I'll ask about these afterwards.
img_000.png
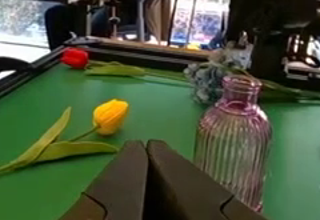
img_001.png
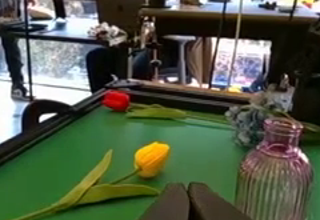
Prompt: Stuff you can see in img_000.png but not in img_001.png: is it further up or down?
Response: Down.

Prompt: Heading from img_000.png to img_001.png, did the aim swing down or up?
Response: Up.

